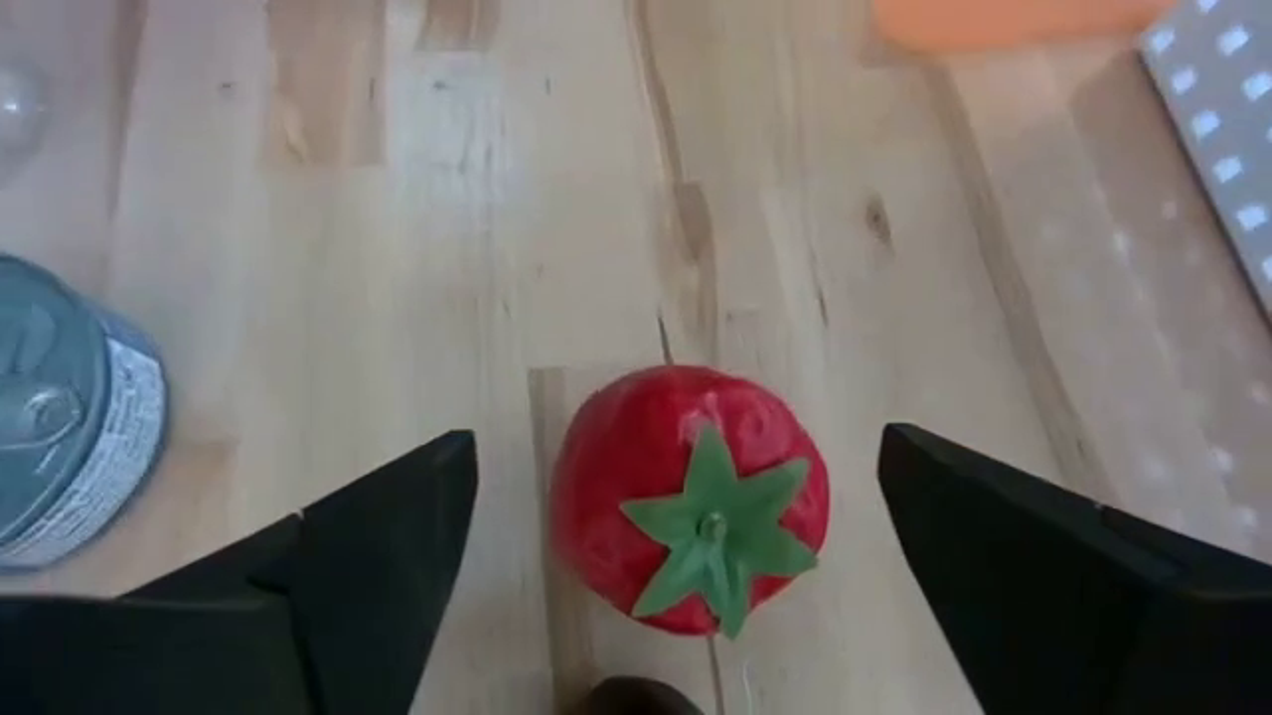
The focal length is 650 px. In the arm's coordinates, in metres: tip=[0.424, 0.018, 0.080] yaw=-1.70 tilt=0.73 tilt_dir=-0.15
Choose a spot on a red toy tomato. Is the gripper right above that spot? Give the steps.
Red toy tomato: pixel (690, 521)
Going straight down, the gripper lands at: (681, 487)
Gap right in the picture ≈ 0.002 m
Gap up in the picture ≈ -0.007 m
Picture right, in the arm's axes = (cos(yaw), sin(yaw)) = (cos(-1.70), sin(-1.70)) = (-0.129, -0.992)
Picture up, in the arm's axes = (-sin(yaw), cos(yaw)) = (0.992, -0.129)
Move = gap right × picture right + gap up × picture up = 0.002 × (-0.129, -0.992) + (-0.007) × (0.992, -0.129) = (-0.007, -0.001) m
Goal = tip + move = (0.424, 0.018) + (-0.007, -0.001) = (0.417, 0.017) m
Length of the move = √((-0.007)² + (-0.001)²) = 0.007 m
Lined up (within 0.02 m)? 0.007 < 0.02, so yes
